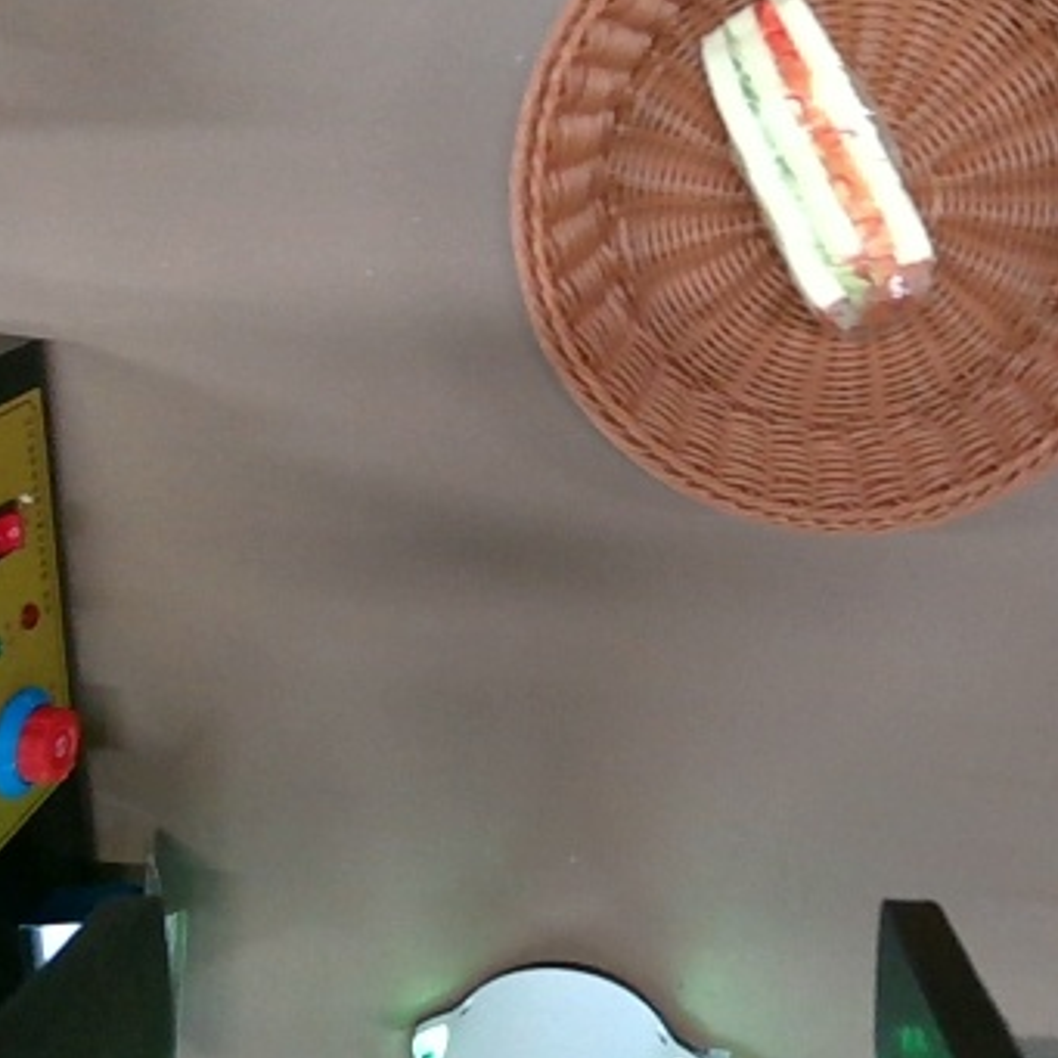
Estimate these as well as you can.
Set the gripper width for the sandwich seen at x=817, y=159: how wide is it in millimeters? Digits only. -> 51
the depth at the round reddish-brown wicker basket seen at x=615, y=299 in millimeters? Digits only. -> 569
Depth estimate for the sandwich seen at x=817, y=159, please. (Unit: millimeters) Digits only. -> 459
